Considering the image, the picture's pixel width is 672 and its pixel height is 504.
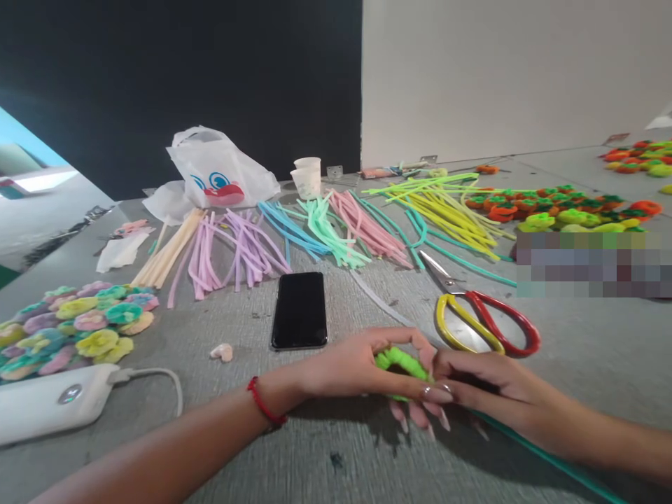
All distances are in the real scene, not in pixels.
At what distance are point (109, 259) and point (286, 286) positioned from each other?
1.311 feet

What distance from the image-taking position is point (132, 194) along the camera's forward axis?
0.679 meters

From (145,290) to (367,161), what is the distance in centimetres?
69.7

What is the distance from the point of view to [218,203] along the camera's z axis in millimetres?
560

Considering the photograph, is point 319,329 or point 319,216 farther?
point 319,216

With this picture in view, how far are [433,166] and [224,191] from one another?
0.611 metres

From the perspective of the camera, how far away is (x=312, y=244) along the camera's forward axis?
40.9 cm

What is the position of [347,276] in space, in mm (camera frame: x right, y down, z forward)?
(18, 53, 353)

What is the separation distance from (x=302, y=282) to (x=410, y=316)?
162 mm

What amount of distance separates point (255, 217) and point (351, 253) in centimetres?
29.3

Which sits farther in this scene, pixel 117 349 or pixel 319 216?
pixel 319 216

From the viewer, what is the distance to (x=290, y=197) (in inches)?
24.00

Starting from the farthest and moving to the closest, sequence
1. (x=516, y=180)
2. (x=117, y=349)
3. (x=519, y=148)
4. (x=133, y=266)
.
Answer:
(x=519, y=148) > (x=516, y=180) > (x=133, y=266) > (x=117, y=349)

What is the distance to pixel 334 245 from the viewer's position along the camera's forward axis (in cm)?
38.6

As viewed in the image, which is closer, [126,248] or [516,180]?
[126,248]

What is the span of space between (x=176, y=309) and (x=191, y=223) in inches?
11.69

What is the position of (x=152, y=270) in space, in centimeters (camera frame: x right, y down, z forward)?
(-34.1, 4.5, 38.8)

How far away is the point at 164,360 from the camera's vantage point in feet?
0.858

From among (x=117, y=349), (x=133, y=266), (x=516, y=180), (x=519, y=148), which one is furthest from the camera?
(x=519, y=148)

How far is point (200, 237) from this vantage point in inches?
18.34

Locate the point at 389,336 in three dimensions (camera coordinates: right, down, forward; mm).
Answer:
(49, 104, 207)

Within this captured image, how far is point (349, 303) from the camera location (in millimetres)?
313

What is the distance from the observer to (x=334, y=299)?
0.319 meters
